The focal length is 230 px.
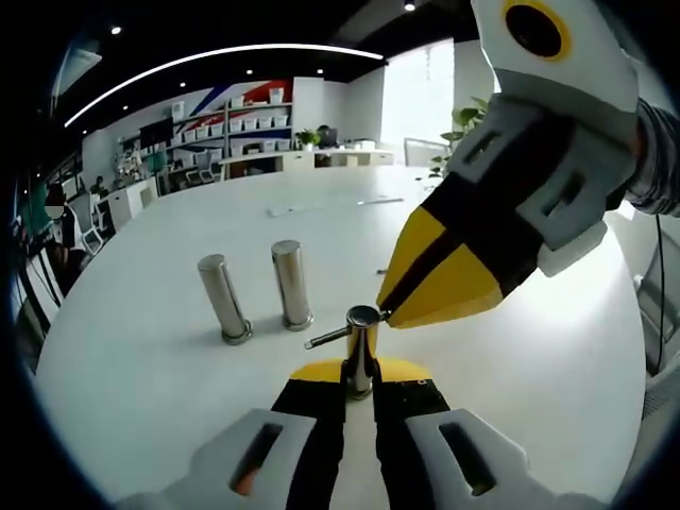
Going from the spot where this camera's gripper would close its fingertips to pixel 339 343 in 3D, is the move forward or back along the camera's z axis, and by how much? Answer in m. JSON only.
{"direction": "forward", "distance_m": 0.036}

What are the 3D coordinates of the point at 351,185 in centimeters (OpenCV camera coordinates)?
(-1.1, -21.1, 61.7)

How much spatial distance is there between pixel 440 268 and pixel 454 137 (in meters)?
0.72

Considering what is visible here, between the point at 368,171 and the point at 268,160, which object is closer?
the point at 368,171

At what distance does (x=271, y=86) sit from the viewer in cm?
379.3

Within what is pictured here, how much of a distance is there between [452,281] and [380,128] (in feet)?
15.24

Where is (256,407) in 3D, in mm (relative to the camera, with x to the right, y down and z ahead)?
(-57, 86, 101)

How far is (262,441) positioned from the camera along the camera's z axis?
45 mm

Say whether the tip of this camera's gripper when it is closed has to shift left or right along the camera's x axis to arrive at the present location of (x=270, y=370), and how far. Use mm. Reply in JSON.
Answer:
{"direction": "left", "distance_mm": 58}

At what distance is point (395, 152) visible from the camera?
3.67 m

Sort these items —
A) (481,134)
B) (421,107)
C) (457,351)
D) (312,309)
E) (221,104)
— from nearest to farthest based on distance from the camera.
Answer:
(481,134)
(457,351)
(312,309)
(421,107)
(221,104)

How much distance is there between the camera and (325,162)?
3.65m

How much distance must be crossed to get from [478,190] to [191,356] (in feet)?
0.67

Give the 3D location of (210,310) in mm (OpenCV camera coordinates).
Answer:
(-128, 45, 167)

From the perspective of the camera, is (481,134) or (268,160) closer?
(481,134)

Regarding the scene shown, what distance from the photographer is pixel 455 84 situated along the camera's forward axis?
6.724ft

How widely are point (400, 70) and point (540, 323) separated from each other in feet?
14.79

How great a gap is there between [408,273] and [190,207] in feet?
1.97

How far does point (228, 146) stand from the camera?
147.42 inches

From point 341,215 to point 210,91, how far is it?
18.877 ft

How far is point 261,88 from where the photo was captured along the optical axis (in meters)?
3.74

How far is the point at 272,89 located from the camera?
12.068 feet

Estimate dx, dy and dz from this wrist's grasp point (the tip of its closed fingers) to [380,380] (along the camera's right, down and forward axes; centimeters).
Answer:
(0.7, -1.1, -3.7)

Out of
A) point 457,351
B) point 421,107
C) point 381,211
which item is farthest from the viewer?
point 421,107

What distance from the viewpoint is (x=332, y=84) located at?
13.914 feet

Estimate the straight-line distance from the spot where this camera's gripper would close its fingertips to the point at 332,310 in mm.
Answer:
71

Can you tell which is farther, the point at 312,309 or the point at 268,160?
the point at 268,160
